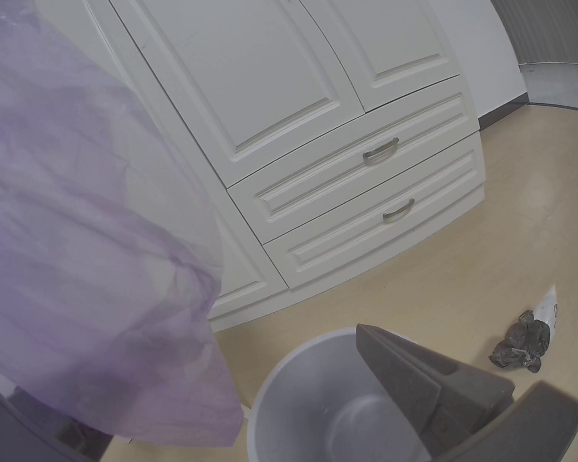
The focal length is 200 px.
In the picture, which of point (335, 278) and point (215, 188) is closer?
point (215, 188)

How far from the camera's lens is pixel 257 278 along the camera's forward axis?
60.5 cm

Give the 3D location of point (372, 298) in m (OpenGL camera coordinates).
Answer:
(0.244, -0.192, -0.554)

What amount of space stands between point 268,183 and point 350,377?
44.1cm

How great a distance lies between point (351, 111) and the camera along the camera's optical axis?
44.1cm

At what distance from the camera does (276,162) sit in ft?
1.548

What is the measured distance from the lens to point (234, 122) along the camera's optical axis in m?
0.423

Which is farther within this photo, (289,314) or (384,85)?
(289,314)

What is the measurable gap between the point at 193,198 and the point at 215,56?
355 millimetres

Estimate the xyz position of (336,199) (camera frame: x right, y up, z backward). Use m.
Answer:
(0.126, 0.081, -0.528)

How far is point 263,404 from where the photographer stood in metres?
0.210

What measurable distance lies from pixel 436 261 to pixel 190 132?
76.2 cm

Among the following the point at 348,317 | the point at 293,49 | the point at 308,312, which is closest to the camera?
the point at 293,49

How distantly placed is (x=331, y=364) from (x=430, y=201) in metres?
0.552

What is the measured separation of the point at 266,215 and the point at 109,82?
1.883ft

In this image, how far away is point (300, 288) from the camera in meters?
0.646

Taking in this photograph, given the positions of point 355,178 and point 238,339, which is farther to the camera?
point 238,339

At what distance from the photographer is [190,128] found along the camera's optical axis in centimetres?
41.2

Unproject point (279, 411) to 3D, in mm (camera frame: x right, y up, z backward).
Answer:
(-5, -253, -224)

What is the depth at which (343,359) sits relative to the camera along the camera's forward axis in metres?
0.269

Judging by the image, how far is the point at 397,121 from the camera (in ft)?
1.500

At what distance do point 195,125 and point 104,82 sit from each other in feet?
1.016

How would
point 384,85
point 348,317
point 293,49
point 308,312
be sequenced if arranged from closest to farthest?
1. point 293,49
2. point 384,85
3. point 348,317
4. point 308,312
